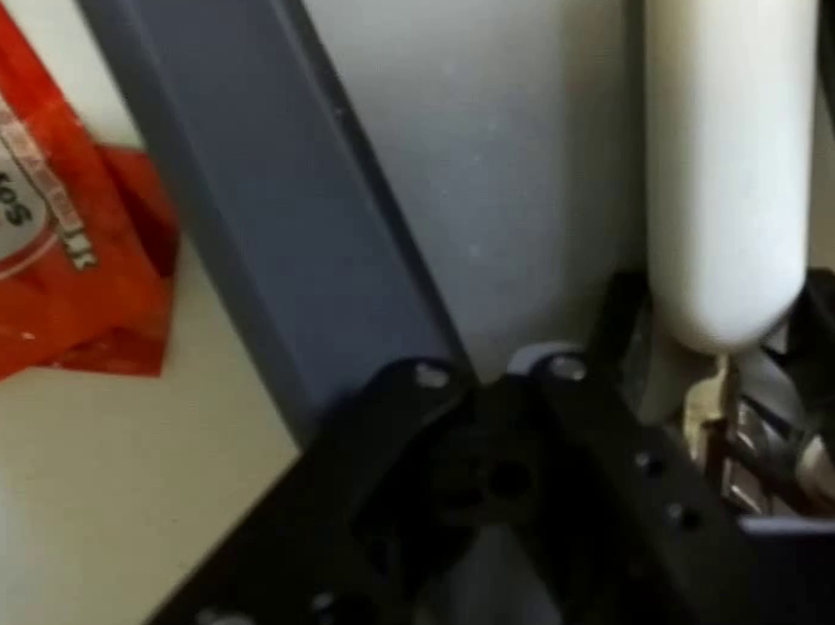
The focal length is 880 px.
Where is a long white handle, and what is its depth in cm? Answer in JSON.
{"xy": [731, 71], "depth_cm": 14.0}
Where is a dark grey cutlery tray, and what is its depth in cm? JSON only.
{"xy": [257, 94], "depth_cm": 12.9}
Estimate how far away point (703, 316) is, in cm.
15.6
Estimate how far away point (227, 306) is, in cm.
11.7
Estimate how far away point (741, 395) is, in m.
0.176
